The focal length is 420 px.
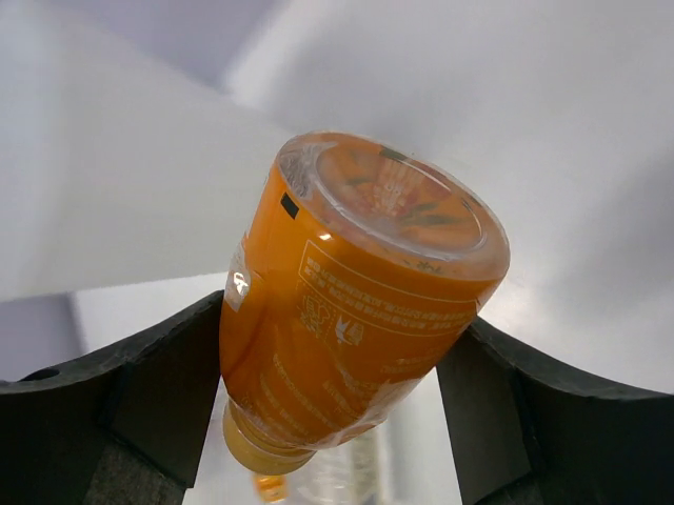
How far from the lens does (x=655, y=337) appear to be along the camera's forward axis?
0.300 meters

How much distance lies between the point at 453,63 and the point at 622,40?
0.140 metres

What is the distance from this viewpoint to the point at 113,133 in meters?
0.242

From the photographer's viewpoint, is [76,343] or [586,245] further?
[76,343]

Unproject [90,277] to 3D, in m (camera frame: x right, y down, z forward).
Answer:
(-0.174, 0.019, 0.279)

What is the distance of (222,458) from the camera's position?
583 millimetres

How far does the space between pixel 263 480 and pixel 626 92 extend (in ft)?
1.671

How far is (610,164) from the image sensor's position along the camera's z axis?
1.055 ft

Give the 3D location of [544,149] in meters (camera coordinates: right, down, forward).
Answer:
(0.170, -0.085, 0.351)

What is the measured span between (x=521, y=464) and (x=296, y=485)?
0.505 metres

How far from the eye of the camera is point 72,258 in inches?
10.12

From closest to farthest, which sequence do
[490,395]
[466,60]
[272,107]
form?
[490,395] < [466,60] < [272,107]

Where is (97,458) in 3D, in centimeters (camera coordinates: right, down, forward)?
(-4.3, 3.6, 7.1)

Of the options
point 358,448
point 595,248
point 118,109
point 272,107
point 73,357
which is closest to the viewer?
point 118,109

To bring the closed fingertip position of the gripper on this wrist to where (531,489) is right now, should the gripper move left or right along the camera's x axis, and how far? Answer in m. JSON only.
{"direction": "right", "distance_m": 0.039}

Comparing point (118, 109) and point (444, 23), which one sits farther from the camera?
point (444, 23)

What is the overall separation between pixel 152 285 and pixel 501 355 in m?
0.732

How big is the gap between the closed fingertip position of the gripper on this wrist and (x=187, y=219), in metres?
0.190

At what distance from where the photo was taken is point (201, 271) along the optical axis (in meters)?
0.363

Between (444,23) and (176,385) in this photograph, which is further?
(444,23)

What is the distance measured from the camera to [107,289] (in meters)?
0.818

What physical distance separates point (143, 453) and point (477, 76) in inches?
15.82

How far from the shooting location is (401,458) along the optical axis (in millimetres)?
418

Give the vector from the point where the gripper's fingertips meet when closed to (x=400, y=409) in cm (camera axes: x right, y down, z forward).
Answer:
(6.1, 14.5, 27.2)

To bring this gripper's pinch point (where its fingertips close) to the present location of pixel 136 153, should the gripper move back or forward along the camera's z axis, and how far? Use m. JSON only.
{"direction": "forward", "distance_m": 0.103}

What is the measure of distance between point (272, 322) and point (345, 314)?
0.072 ft

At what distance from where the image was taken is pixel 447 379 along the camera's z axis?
0.125 metres
